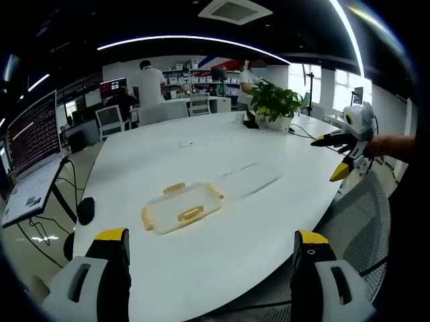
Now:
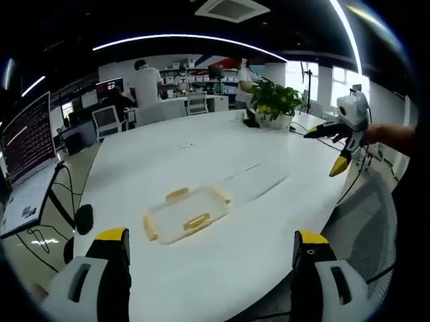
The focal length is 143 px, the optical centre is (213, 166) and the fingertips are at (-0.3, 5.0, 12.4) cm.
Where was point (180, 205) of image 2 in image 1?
[176, 199]
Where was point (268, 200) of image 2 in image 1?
[262, 196]
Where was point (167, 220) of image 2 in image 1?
[163, 212]
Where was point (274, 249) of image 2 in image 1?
[266, 242]
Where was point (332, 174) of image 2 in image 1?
[332, 179]
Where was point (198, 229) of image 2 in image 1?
[192, 221]
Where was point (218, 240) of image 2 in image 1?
[211, 232]
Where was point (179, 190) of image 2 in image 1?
[176, 185]
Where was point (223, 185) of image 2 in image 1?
[218, 182]
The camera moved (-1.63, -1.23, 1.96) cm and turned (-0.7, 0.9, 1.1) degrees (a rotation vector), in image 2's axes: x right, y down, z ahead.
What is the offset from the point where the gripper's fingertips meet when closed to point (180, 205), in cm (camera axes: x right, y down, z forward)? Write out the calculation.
Same point in image 1: (176, 199)
Lens distortion: small
Corrected for the turn = (176, 199) rotated by (0.7, -0.9, -1.1) degrees = (174, 198)
Disparity in y = 198 - 205 = -7 px, too small to triangulate
Depth ≈ 32.9 cm
Right of the camera ≈ -7.9 cm
Down from the camera ≈ 9.6 cm
Offset = (right, down, depth) - fingertips = (-7.9, 9.6, 32.9) - (-0.3, 5.0, 12.4) = (-7.6, 4.6, 20.5) cm
Between the fingers? no
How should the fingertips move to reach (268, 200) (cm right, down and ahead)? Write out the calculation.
Same point in image 1: (262, 196)
Lens distortion: small
Corrected for the turn = (262, 196) rotated by (0.7, -0.9, -1.1) degrees = (260, 193)
Disparity in x = 260 - 268 = -8 px, too small to triangulate
Depth ≈ 33.6 cm
Right of the camera ≈ 14.1 cm
Down from the camera ≈ 8.7 cm
Offset = (right, down, depth) - fingertips = (14.1, 8.7, 33.6) - (-0.3, 5.0, 12.4) = (14.4, 3.7, 21.2) cm
Between the fingers? no
